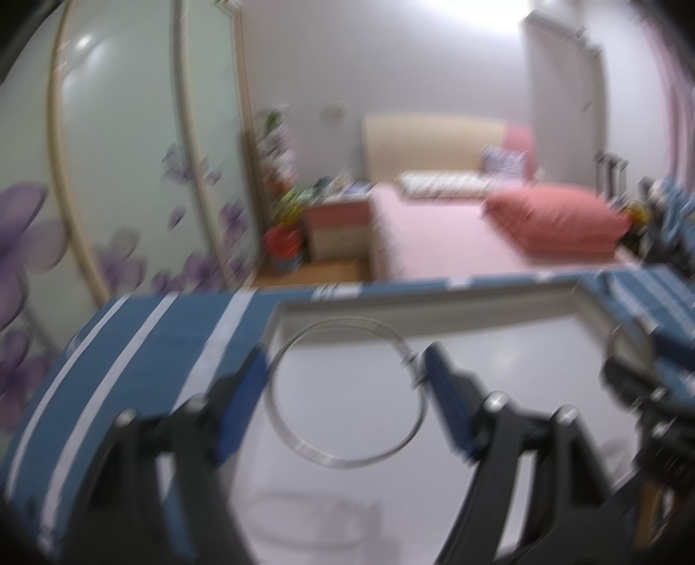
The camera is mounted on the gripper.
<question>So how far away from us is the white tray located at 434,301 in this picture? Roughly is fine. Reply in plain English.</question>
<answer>I'd say 0.2 m.</answer>
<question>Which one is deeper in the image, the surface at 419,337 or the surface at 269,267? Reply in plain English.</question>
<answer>I think the surface at 269,267.</answer>
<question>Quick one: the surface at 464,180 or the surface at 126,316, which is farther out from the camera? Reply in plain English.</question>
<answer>My answer is the surface at 464,180.</answer>
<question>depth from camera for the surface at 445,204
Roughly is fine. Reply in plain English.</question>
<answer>Around 1.5 m.</answer>
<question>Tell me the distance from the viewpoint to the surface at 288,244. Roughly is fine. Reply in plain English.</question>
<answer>That's 1.8 m.</answer>
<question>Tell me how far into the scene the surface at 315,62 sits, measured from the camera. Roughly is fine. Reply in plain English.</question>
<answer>It's roughly 1.5 m from the lens.</answer>
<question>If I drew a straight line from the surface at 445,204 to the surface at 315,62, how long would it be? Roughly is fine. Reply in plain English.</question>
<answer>I'd say 1.4 m.</answer>
